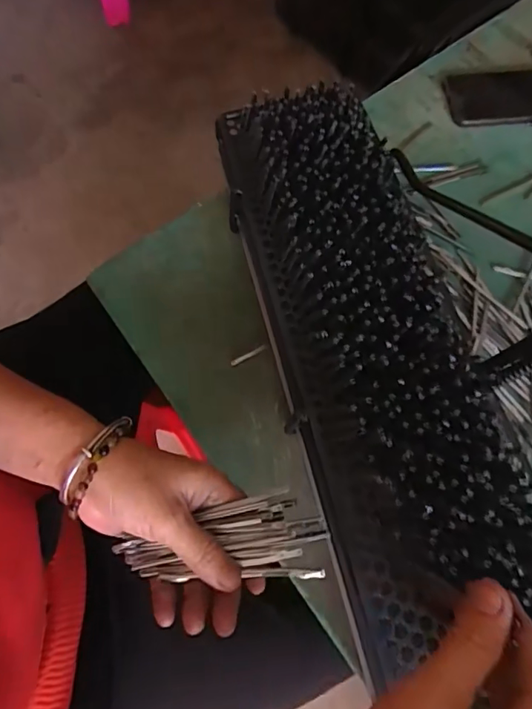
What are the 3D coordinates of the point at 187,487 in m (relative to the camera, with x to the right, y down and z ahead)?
(-0.051, 0.081, 0.317)

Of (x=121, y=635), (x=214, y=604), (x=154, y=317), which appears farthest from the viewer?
(x=154, y=317)

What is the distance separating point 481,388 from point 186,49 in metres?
1.457

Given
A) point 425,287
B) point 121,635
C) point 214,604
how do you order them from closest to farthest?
1. point 214,604
2. point 425,287
3. point 121,635

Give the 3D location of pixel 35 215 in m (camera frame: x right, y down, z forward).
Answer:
(-0.607, -0.370, 1.184)

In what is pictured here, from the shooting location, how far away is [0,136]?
1.349 m

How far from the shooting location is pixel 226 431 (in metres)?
0.446

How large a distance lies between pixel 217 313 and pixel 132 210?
0.818 m

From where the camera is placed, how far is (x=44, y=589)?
1.109ft

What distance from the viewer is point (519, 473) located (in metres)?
0.329

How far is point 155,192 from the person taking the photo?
1.170m

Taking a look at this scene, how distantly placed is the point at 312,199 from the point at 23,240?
106.3 cm

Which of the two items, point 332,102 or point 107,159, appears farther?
point 107,159

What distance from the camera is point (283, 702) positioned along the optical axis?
47.2 cm

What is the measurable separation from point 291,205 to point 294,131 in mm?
75

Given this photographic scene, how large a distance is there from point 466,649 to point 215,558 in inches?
5.43

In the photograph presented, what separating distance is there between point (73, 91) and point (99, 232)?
1.853 feet

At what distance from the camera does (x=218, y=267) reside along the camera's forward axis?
48.9cm

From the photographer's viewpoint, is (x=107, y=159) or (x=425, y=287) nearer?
(x=425, y=287)

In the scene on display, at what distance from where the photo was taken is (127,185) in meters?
1.176

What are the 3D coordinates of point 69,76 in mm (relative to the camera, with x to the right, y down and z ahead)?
(-606, -858, 1327)

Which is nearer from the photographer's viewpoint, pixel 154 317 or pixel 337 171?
pixel 337 171

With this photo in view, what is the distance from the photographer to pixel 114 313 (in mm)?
472
